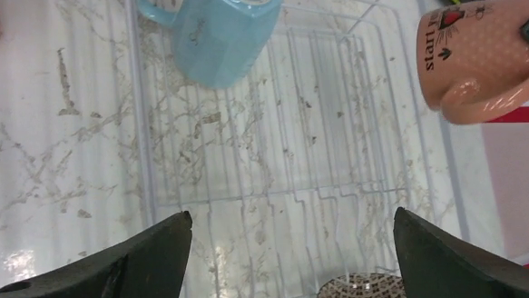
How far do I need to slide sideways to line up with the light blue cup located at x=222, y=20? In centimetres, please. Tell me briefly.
5.3 centimetres left, roughly.
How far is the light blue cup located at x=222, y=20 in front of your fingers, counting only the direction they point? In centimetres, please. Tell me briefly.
18.2 centimetres along the approach axis.
